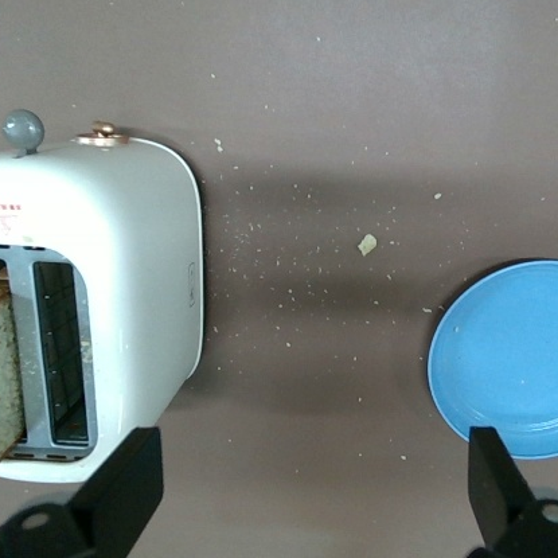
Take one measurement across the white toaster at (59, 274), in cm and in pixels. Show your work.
True size ≈ 22.5 cm
Edges: (59, 145), (59, 482)
Size in the image = 482 - 145 = 337 px
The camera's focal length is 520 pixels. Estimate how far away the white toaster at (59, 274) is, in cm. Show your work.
Depth = focal length · true size / size in the image = 520 · 22.5 / 337 = 34.7 cm
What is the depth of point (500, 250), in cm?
46.6
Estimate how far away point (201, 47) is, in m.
0.43
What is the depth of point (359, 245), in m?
0.47
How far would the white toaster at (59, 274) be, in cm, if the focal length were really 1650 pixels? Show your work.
Depth = focal length · true size / size in the image = 1650 · 22.5 / 337 = 110.2 cm
